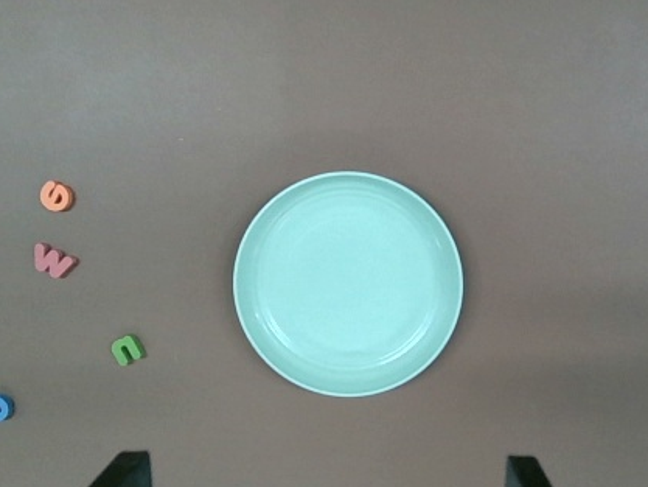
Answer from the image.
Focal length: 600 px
In reality, the blue plate @ (347,285) is 19.8 centimeters wide.
The scene depth at the blue plate @ (347,285) is 54.0 centimeters.
